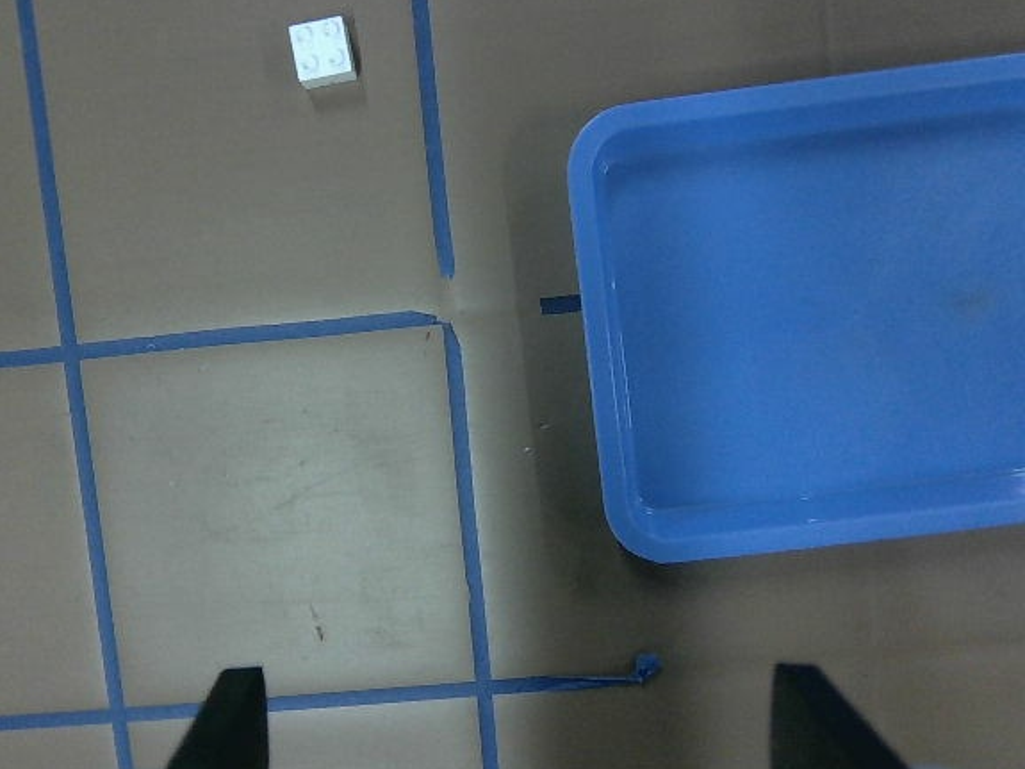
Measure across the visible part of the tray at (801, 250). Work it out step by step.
Physical size ≈ 26.4 cm
Edges: (792, 85), (843, 540)
Apparent size = √((843 − 792)² + (540 − 85)²) = 458 px
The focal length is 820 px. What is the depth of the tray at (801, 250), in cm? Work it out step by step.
Distance from the camera = focal length × physical size / apparent size = 820 × 26.4 / 458 = 47.3 cm
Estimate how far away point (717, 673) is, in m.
0.53
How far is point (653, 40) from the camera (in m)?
0.49
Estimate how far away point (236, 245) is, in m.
0.52
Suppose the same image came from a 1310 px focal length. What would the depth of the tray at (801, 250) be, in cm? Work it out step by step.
Distance from the camera = focal length × physical size / apparent size = 1310 × 26.4 / 458 = 75.5 cm
